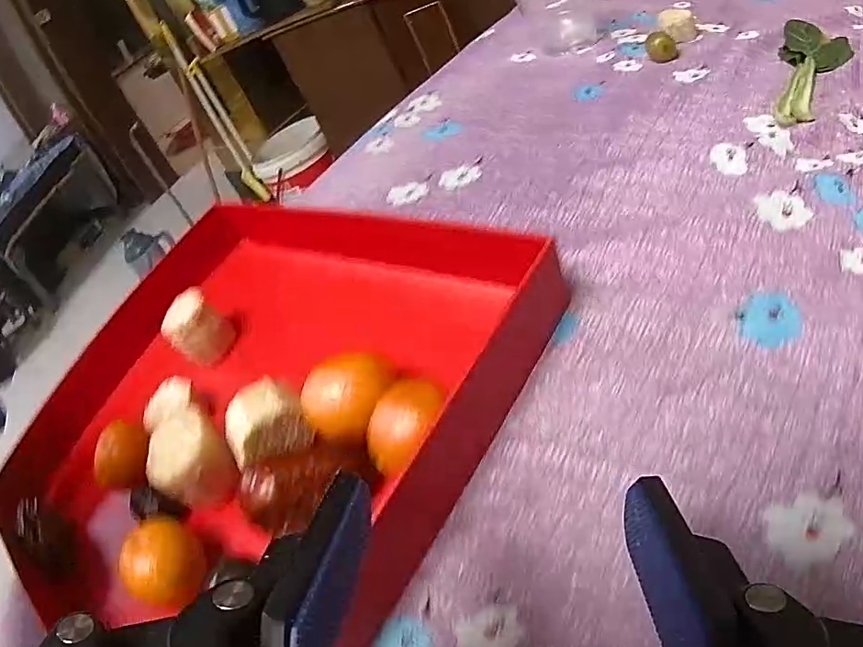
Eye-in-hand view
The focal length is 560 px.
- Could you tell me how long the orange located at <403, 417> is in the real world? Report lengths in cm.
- I'd guess 3.2 centimeters.
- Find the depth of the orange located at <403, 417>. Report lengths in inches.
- Depth: 6.9 inches.
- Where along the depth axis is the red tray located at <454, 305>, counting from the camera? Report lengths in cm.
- Approximately 24.4 centimeters.
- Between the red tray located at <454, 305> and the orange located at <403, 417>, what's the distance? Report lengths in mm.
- 80 millimeters or so.
